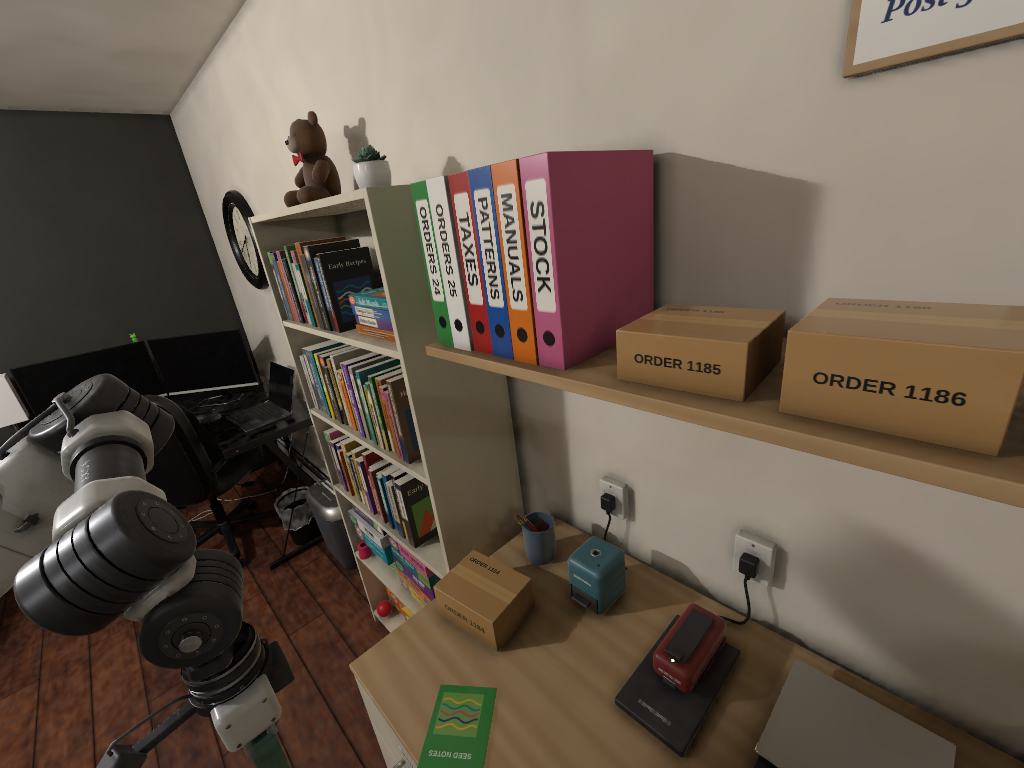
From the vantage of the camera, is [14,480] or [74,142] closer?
[14,480]

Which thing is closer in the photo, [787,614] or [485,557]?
[787,614]

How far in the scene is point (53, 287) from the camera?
255.2cm

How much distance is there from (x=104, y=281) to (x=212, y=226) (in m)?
0.687

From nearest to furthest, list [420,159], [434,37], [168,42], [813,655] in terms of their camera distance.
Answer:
[813,655] < [434,37] < [420,159] < [168,42]

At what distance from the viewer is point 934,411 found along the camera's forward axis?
0.378m

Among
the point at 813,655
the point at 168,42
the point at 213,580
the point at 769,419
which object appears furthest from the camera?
the point at 168,42

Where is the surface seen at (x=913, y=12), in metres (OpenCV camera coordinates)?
(0.430, -0.398, 0.477)

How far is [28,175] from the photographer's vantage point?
2.409 metres

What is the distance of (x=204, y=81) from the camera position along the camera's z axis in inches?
83.68

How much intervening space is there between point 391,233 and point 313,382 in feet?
2.806

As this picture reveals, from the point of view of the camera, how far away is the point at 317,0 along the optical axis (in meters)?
1.259

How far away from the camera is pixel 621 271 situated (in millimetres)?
711

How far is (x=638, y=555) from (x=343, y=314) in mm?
986

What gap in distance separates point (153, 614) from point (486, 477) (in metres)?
0.883

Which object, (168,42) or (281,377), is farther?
(281,377)

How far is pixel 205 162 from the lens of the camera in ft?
8.386

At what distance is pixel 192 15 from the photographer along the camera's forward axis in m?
1.614

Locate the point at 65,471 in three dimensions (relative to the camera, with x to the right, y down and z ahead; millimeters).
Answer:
(-465, 91, 465)

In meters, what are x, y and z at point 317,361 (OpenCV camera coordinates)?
(-0.625, -0.072, 1.431)

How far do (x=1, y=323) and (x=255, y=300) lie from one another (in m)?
1.258

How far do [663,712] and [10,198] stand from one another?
3.692 m

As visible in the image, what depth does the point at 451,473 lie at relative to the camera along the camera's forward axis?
1.120 meters
